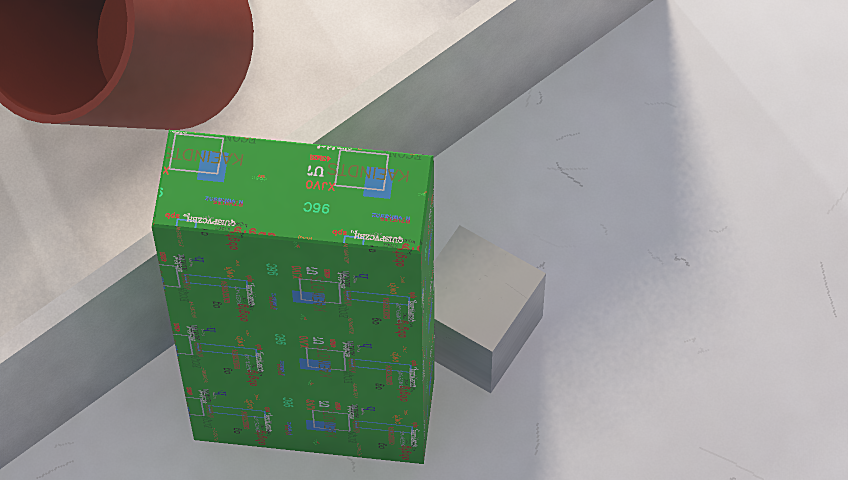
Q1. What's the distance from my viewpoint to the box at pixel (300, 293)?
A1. ~90.9 cm.

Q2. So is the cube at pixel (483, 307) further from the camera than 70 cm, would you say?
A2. Yes.

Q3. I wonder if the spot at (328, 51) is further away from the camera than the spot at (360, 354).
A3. Yes.

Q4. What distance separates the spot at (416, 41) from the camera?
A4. ~110.4 cm.

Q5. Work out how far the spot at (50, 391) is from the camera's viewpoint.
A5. ~100.6 cm.

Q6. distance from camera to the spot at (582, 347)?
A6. ~104.7 cm.

